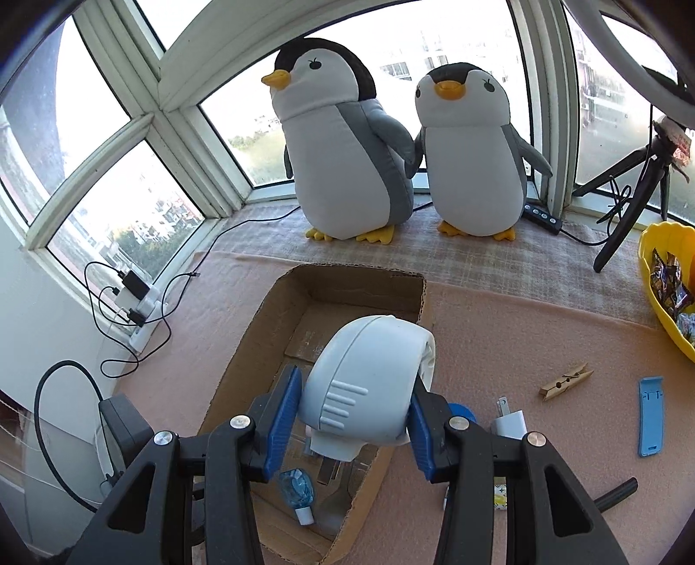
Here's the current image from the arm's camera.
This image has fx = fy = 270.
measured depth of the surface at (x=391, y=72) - 26.4 centimetres
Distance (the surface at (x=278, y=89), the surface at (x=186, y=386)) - 43.2 centimetres
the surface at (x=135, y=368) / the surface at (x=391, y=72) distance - 70.5 centimetres
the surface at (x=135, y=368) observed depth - 42.6 centimetres
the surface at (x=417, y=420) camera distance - 8.1 centimetres
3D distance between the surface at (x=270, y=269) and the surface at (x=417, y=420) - 38.8 centimetres
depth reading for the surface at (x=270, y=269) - 42.6 centimetres
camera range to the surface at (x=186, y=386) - 34.5 centimetres
